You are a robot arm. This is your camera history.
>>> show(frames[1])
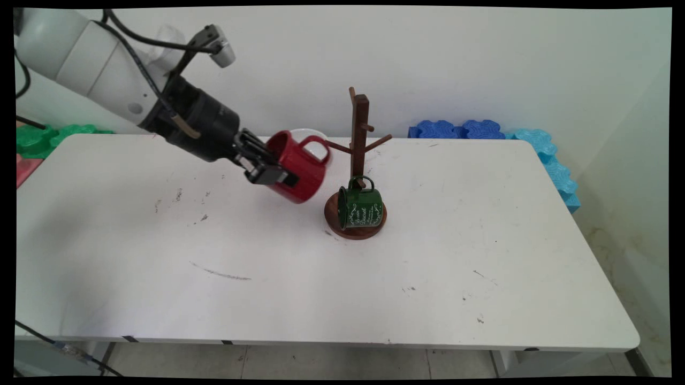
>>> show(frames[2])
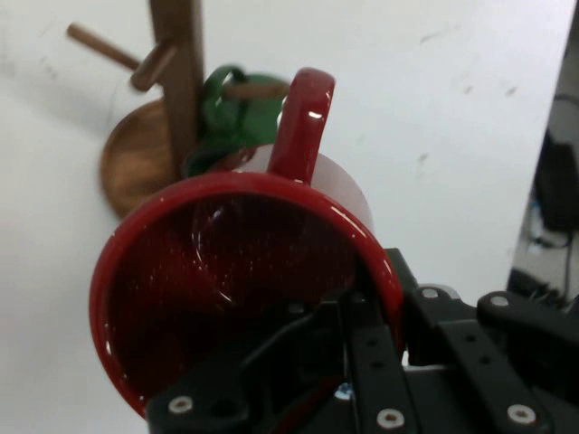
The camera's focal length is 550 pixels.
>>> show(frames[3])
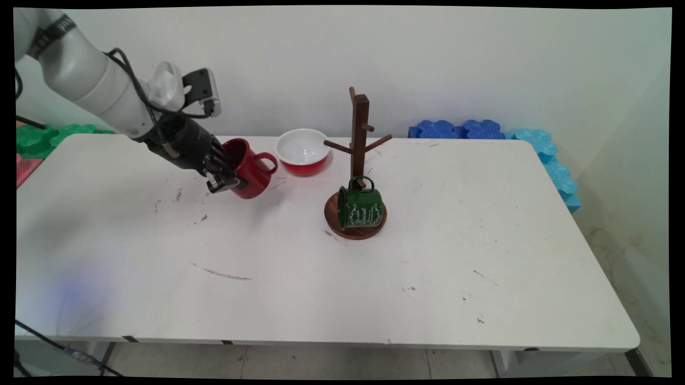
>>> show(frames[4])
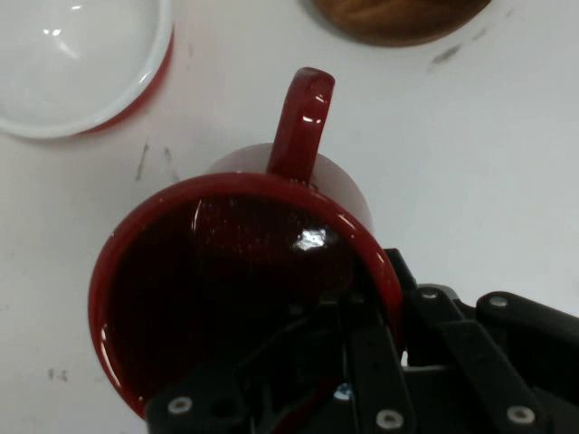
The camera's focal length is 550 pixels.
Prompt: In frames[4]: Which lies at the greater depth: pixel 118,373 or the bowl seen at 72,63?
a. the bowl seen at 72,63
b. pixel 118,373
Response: a. the bowl seen at 72,63

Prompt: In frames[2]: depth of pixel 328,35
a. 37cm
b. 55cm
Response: b. 55cm

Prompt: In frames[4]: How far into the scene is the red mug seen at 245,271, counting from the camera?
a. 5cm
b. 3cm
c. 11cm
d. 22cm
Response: d. 22cm

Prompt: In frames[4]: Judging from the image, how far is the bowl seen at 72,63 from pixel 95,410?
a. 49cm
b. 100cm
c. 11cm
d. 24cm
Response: d. 24cm

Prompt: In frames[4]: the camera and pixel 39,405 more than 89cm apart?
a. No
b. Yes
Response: a. No

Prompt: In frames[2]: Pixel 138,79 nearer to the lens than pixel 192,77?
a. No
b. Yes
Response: b. Yes

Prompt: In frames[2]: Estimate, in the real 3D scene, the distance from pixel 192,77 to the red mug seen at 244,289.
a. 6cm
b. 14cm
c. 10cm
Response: b. 14cm

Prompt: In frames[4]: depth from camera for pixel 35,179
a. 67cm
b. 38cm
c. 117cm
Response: b. 38cm

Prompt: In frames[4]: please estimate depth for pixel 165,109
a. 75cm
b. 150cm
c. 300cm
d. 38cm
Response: d. 38cm

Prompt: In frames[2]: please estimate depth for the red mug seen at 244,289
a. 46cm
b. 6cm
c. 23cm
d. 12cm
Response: c. 23cm

